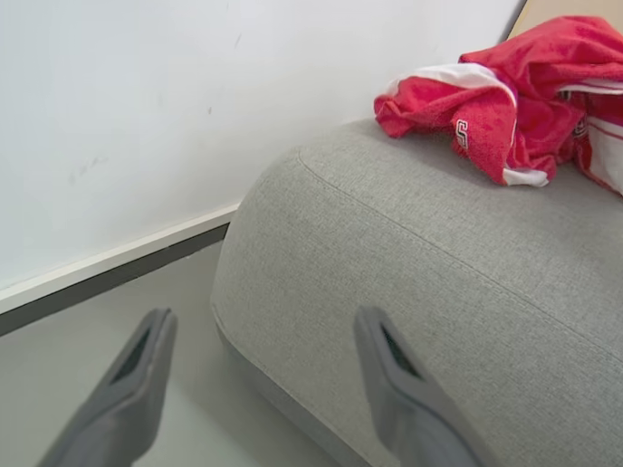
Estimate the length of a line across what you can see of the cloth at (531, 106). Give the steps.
Physical size ≈ 15.5 cm
Opposite edges: (515, 184), (549, 21)
Size in pixels = √((549 - 515)² + (184 - 21)²) = 167 px
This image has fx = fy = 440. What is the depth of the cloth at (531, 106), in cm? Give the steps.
Depth = focal length · physical size / size in pixels = 440 · 15.5 / 167 = 40.8 cm
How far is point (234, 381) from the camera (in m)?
0.614
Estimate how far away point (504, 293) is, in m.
0.332
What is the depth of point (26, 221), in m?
0.510
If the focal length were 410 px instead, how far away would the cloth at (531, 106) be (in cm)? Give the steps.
Depth = focal length · physical size / size in pixels = 410 · 15.5 / 167 = 38.1 cm
